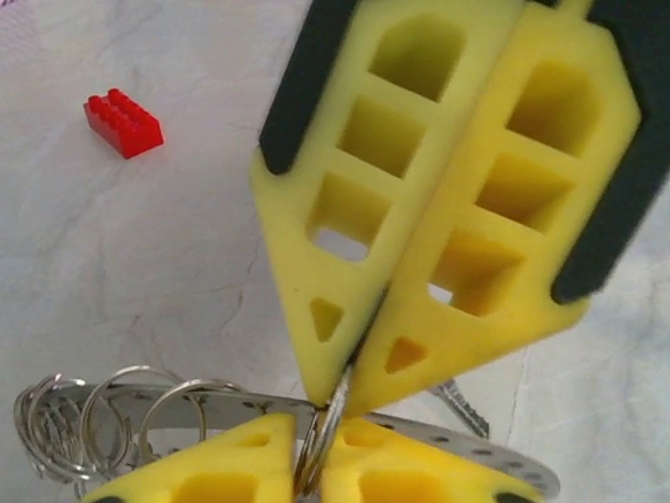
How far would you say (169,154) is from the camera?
37.3cm

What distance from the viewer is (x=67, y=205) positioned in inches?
12.99

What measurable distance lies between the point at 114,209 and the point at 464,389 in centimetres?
23.5

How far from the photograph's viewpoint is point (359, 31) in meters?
0.069

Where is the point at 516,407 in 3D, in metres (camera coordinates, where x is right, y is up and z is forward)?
(0.080, -0.069, 0.239)

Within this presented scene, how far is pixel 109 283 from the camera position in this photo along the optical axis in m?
0.284

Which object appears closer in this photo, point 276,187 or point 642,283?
point 276,187

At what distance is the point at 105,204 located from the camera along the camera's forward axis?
33.2cm

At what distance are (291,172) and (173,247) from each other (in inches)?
9.85

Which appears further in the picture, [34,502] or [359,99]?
[34,502]

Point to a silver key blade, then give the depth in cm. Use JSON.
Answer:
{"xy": [465, 405], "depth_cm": 23.8}

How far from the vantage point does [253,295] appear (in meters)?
0.281

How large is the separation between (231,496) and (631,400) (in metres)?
0.228

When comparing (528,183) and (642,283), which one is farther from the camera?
(642,283)

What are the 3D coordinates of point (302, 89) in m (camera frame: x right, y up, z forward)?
(-0.004, 0.022, 0.071)

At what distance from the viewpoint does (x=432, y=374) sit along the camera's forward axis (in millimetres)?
75

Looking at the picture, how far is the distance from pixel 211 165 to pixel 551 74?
319 mm

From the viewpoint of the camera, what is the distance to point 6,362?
246mm

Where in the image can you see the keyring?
[491, 456]
